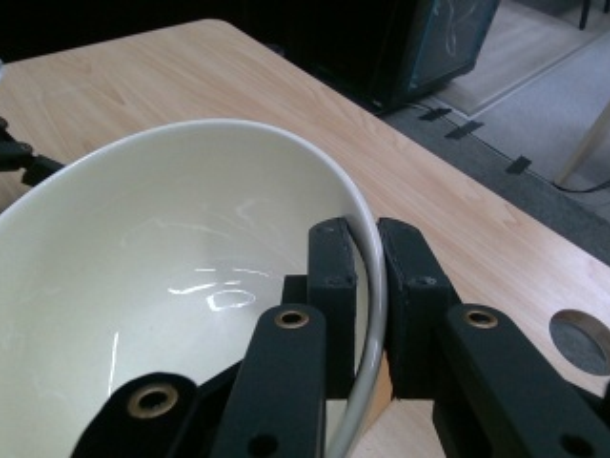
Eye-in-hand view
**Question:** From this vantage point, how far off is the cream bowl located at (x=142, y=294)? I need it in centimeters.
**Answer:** 17.2 cm or so.

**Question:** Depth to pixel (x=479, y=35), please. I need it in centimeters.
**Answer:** Its depth is about 170.4 cm.

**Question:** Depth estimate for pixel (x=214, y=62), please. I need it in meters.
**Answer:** 0.480 m from the camera.

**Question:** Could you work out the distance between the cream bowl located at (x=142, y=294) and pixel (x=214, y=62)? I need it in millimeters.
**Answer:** Close to 379 mm.

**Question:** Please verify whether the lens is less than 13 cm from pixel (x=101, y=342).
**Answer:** Nope.

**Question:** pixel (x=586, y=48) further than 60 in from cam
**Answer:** Yep.

